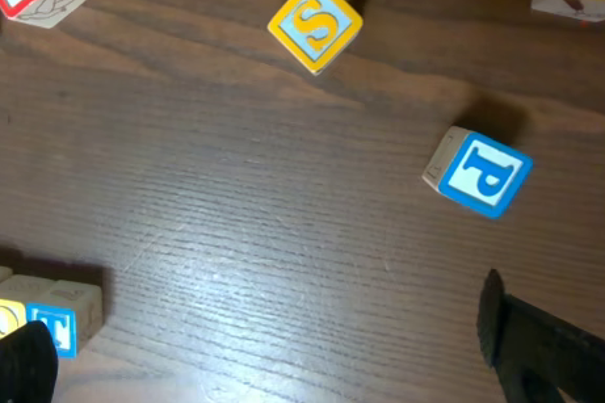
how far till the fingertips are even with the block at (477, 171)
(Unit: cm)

about 9.6cm

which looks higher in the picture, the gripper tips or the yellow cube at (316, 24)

the yellow cube at (316, 24)

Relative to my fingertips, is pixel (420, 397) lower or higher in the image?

lower

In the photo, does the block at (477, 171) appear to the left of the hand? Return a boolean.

false

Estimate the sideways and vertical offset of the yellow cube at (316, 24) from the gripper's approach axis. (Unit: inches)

right 1.0in and up 2.4in

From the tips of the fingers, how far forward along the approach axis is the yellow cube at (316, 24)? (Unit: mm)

about 118mm

